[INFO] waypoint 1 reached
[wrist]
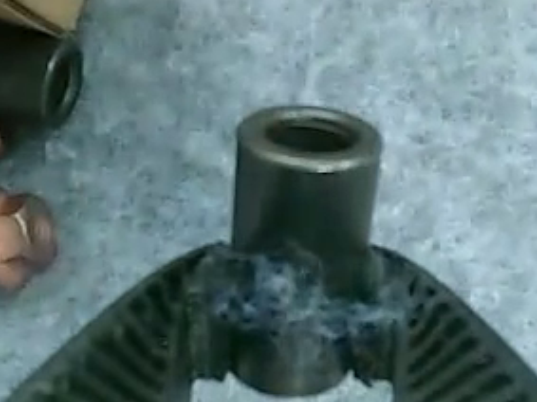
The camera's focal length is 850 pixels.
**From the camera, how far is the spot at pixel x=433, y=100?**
roughly 17.0 centimeters

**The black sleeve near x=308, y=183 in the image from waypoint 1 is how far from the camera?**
roughly 10.4 centimeters

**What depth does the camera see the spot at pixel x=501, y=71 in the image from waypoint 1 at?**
roughly 16.9 centimeters

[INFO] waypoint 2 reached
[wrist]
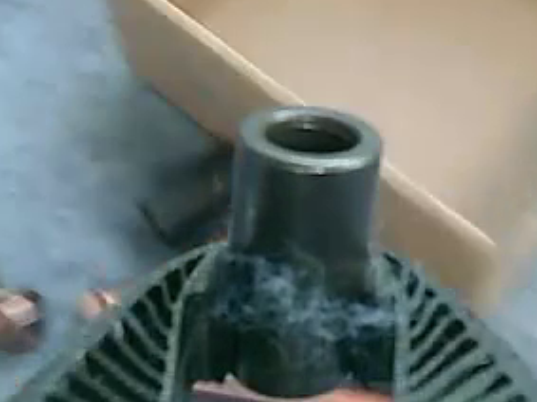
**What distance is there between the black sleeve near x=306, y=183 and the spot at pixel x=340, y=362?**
roughly 2.4 centimeters

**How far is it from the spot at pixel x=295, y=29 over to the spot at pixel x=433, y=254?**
roughly 11.7 centimeters

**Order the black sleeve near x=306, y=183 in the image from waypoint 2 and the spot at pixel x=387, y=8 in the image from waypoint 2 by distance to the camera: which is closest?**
the black sleeve near x=306, y=183 in the image from waypoint 2

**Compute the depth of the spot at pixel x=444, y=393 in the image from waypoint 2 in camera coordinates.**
roughly 9.6 centimeters

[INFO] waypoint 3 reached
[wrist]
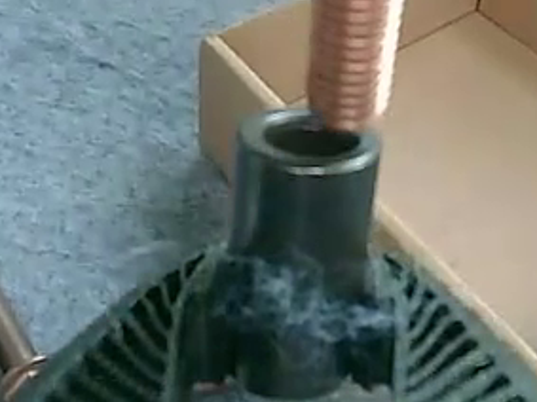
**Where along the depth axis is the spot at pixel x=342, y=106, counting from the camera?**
roughly 10.4 centimeters

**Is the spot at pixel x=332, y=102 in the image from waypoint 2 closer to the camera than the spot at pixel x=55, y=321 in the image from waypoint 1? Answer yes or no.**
no

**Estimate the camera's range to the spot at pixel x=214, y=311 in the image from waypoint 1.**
roughly 11.2 centimeters

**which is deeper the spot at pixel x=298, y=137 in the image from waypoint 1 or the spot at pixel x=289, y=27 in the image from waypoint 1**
the spot at pixel x=289, y=27 in the image from waypoint 1

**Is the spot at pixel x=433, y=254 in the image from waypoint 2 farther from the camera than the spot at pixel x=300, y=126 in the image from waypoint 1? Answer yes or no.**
yes

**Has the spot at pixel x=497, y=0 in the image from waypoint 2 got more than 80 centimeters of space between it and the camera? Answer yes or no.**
no

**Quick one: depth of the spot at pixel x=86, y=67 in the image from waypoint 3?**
roughly 32.4 centimeters

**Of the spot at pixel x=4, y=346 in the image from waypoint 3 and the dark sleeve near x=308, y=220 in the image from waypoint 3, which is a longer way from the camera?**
the spot at pixel x=4, y=346 in the image from waypoint 3

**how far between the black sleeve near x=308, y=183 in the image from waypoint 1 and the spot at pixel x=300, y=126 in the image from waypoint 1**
roughly 1.4 centimeters

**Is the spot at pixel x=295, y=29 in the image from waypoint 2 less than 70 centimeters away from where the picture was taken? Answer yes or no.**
yes

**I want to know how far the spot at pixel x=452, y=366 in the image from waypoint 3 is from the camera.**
roughly 10.0 centimeters

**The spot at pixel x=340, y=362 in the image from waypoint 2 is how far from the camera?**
roughly 11.1 centimeters

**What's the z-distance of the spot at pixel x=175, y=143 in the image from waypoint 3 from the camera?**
roughly 30.3 centimeters

